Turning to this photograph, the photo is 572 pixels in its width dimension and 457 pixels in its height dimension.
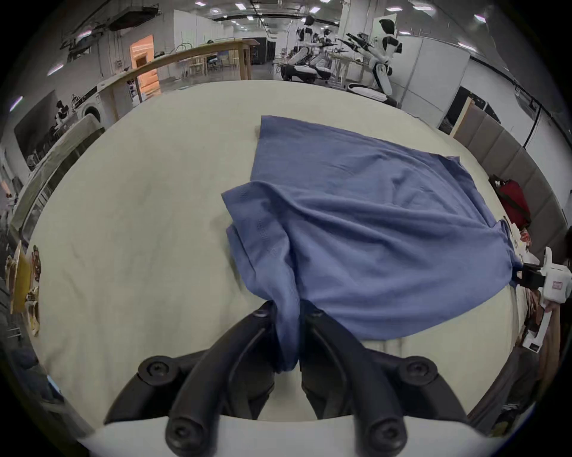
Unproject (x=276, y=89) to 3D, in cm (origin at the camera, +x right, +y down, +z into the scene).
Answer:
(-3.6, -51.8, 48.7)

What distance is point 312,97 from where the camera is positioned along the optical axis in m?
0.450

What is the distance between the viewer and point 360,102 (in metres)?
0.529

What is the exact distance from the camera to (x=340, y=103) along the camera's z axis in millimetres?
444

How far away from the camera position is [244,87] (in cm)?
49.2

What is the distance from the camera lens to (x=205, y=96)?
1.391 ft

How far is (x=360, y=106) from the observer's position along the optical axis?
0.478 meters

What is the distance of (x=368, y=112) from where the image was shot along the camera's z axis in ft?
1.463

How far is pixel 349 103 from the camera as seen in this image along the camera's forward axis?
475 mm

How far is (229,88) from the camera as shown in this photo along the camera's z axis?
19.09 inches
